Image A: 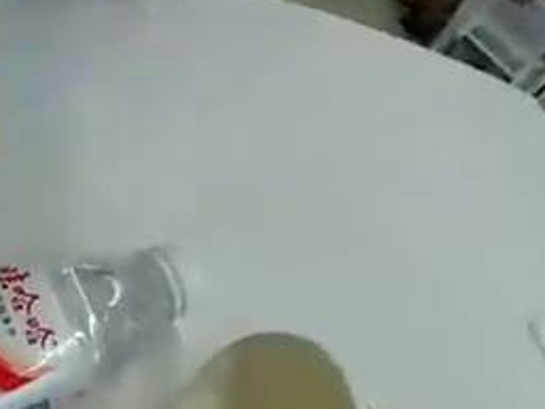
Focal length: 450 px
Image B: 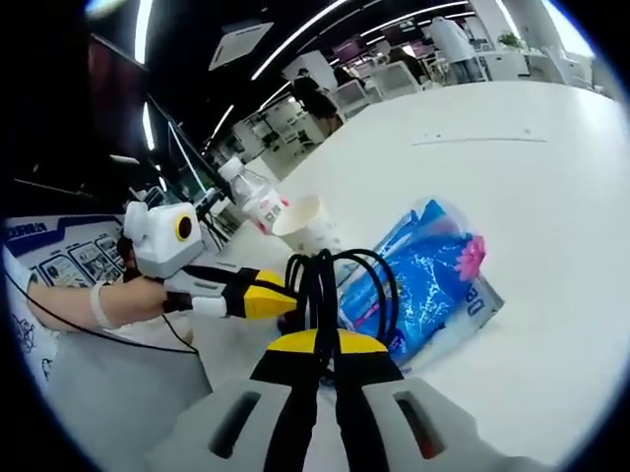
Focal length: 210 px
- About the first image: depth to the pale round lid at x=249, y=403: 13.4cm.
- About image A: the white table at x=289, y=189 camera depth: 30.1cm.
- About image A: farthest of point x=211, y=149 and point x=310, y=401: Point x=211, y=149.
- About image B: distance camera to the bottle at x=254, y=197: 25.1cm.
